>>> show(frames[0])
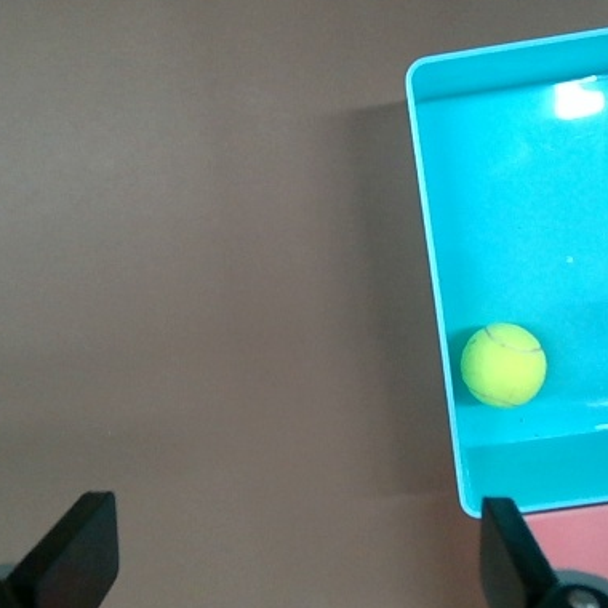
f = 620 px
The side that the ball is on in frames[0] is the right.
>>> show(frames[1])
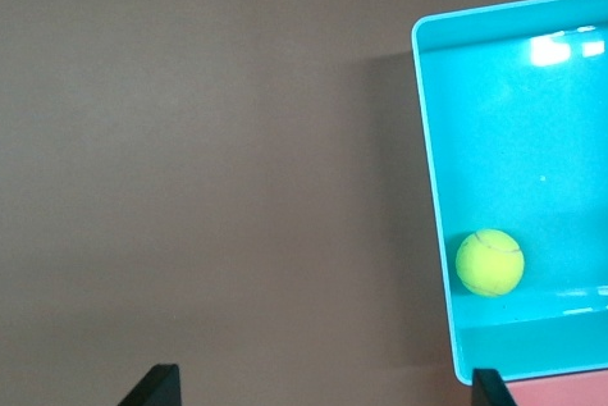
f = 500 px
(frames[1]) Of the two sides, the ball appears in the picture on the right.
